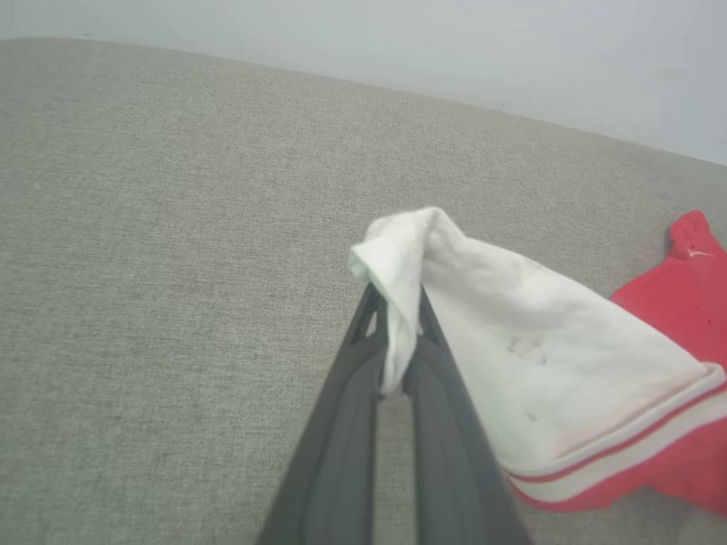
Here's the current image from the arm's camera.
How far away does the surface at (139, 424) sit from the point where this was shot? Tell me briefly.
About 0.165m.
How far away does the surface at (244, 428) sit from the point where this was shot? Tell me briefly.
About 0.169m.
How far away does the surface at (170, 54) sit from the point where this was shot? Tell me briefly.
About 0.410m.
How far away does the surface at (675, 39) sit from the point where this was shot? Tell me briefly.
About 0.509m.
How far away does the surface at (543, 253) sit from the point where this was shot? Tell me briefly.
About 0.260m.
